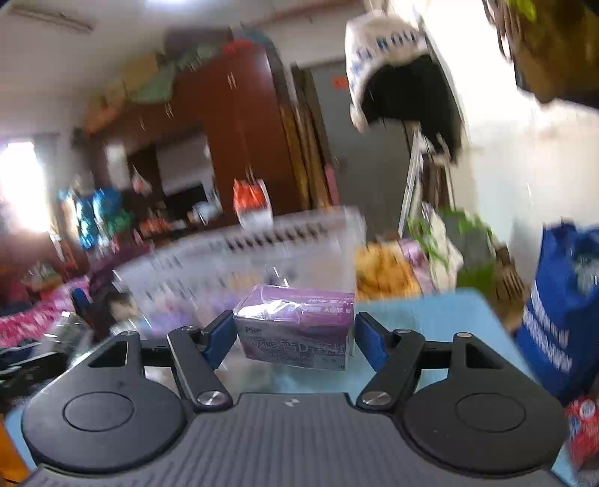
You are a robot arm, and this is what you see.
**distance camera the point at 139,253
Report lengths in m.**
1.420 metres

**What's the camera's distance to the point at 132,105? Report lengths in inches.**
100.9 inches

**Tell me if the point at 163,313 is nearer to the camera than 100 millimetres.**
no

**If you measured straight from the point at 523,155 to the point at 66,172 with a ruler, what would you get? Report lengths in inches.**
177.9 inches

